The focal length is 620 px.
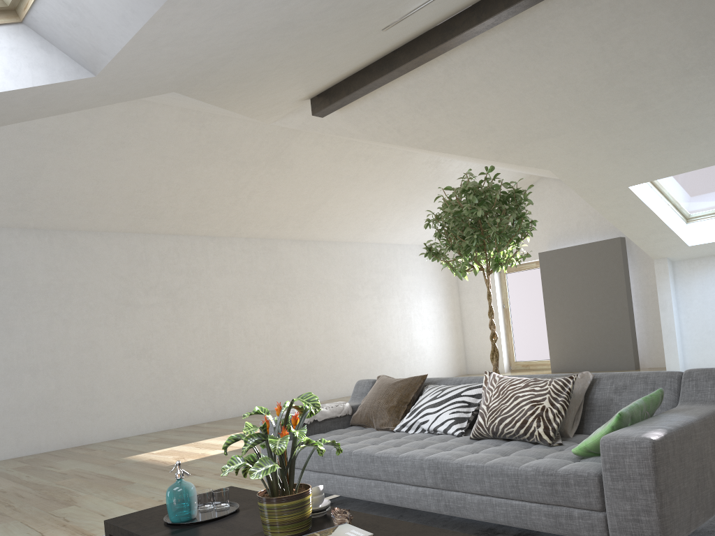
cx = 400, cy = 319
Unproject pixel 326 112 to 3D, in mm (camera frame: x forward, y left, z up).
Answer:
(6735, 804, 2255)

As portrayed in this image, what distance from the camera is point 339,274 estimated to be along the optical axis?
11090 millimetres

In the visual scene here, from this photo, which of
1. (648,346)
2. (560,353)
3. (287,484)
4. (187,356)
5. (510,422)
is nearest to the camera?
(287,484)

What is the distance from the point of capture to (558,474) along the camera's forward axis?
238 cm

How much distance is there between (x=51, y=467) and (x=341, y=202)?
5.57 meters

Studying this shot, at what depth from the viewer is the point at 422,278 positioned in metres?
12.6

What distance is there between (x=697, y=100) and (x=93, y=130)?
612 centimetres

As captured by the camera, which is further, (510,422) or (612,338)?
(612,338)

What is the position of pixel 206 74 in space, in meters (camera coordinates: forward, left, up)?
(4.05, 1.27, 1.60)

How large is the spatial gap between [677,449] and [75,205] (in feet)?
24.8

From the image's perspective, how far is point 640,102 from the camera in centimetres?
605

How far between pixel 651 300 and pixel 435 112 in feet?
18.5

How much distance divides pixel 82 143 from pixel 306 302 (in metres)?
4.54

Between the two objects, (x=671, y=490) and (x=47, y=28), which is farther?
(x=47, y=28)

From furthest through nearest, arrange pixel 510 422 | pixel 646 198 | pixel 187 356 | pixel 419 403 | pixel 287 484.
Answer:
pixel 187 356, pixel 646 198, pixel 419 403, pixel 510 422, pixel 287 484

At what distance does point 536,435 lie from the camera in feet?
9.34

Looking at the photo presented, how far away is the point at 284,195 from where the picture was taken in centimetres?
909

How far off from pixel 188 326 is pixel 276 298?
5.21 ft

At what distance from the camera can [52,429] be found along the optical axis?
7665 millimetres

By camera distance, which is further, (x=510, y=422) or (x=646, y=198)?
(x=646, y=198)

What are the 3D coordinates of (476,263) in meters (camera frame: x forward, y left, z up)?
(4.20, -0.52, 0.38)

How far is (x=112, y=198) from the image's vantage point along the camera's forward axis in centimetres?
774

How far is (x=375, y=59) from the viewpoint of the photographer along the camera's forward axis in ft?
19.5
